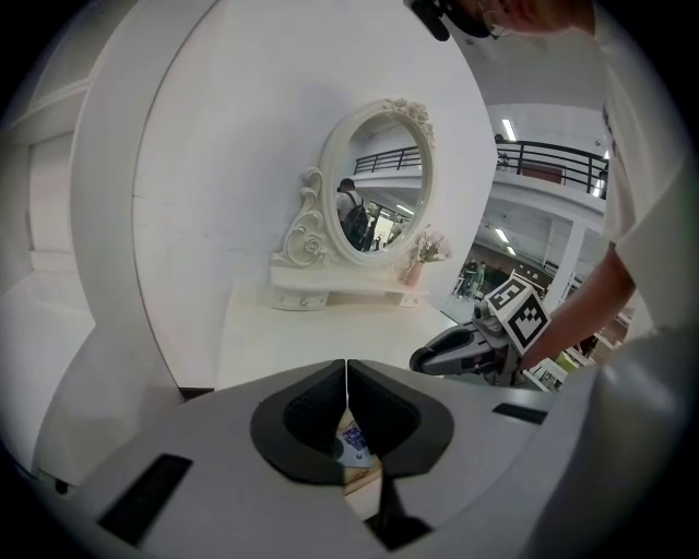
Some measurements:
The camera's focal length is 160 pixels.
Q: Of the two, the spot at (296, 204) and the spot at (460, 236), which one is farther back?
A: The spot at (460, 236) is further.
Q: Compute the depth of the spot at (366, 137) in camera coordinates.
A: About 465 millimetres.
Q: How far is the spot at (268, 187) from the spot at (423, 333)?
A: Roughly 743 millimetres in a straight line.
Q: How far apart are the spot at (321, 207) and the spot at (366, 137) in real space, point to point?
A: Estimated: 308 millimetres.
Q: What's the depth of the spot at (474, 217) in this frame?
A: It's about 1025 millimetres away.
